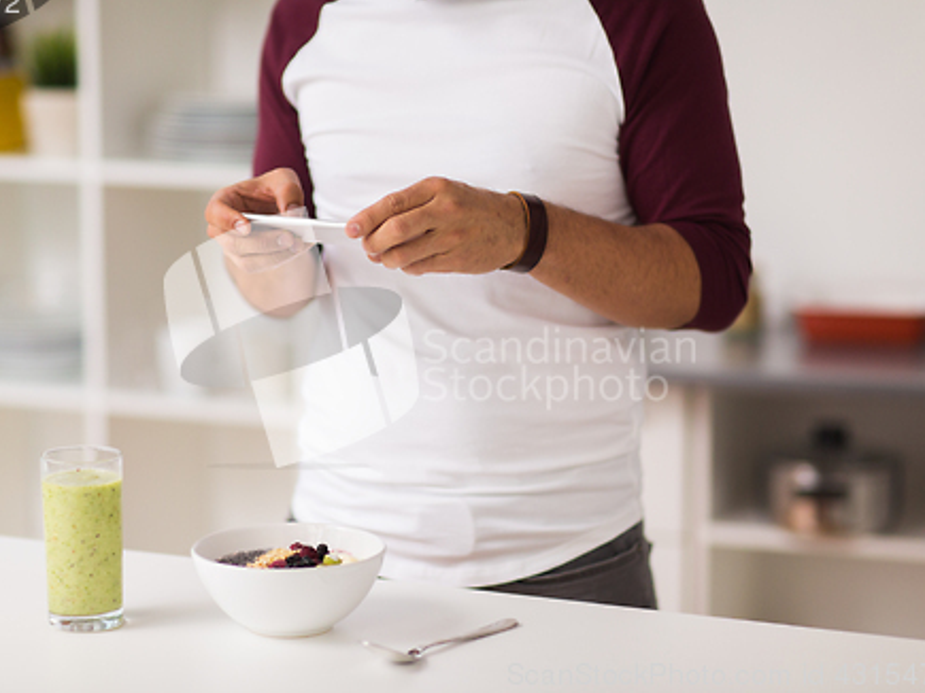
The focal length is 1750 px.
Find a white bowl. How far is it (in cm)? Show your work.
Position in the image: (292, 583)
Edge pixels: (203, 579), (377, 575)
Span in the image = √((377 - 203)² + (579 - 575)²) = 174 px
Physical span ≈ 14.0 cm
Distance = focal length × physical span / span in the image = 1750 × 14.0 / 174 = 140.8 cm
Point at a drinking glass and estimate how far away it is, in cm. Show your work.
Position in the image: (83, 536)
Edge pixels: (81, 445), (86, 630)
Span in the image = √((86 - 81)² + (630 - 445)²) = 185 px
Physical span ≈ 15.5 cm
Distance = focal length × physical span / span in the image = 1750 × 15.5 / 185 = 146.6 cm
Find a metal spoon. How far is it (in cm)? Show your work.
Position in the image: (441, 643)
Edge pixels: (364, 647), (517, 623)
Span in the image = √((517 - 364)² + (647 - 623)²) = 155 px
Physical span ≈ 12.3 cm
Distance = focal length × physical span / span in the image = 1750 × 12.3 / 155 = 138.9 cm
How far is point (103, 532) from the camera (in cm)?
147.6
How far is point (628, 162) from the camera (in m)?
1.767
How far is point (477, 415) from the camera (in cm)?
176.1
